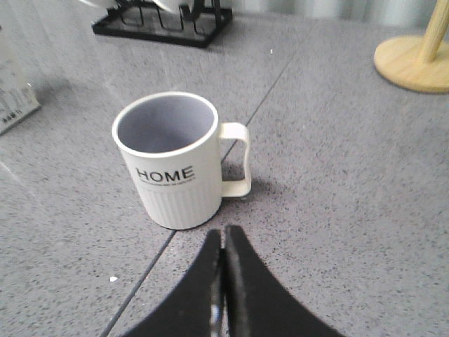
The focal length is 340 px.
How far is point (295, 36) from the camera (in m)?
0.571
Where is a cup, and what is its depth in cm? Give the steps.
Location: (167, 133)
Endpoints: (161, 92), (215, 211)
Span in the image = sqrt((215 - 161)**2 + (211 - 92)**2) = 131 px
True span ~ 11.5 cm
Depth = focal length * true span / span in the image = 340 * 11.5 / 131 = 29.8 cm
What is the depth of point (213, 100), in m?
0.454
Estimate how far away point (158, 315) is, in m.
0.067
